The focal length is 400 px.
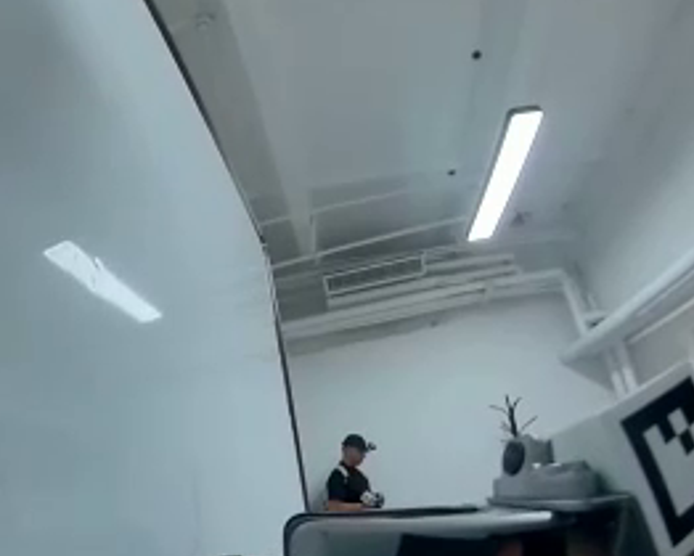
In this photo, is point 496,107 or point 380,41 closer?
point 380,41

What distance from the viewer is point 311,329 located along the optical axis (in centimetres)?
405.6

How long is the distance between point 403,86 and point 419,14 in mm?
509

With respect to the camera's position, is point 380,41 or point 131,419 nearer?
point 131,419

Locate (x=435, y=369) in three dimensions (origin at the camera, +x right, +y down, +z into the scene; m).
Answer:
(0.926, 0.909, 4.098)

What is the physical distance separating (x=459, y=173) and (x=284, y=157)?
62.14 inches

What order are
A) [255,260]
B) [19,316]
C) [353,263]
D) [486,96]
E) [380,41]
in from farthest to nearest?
[353,263], [486,96], [380,41], [255,260], [19,316]

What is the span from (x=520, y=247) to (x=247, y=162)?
2989 millimetres

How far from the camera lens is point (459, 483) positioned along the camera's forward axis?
3.524 metres

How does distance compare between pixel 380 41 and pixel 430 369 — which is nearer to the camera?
pixel 380 41

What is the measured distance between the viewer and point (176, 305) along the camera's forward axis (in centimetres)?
23.7

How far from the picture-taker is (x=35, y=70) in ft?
0.435

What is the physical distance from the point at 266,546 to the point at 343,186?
328.5cm

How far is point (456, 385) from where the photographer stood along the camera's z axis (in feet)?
13.161

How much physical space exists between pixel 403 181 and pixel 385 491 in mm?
2808

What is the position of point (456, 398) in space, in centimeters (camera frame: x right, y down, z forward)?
(112.9, 116.6, 394.1)

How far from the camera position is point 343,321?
405.5cm

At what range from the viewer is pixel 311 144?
9.669 ft

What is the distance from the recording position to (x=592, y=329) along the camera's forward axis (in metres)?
3.880

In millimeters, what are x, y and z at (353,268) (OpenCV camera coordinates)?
(64, -88, 3842)

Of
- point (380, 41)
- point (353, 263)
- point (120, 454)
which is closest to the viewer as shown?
point (120, 454)

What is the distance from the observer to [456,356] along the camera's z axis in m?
4.163

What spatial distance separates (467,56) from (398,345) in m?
2.701
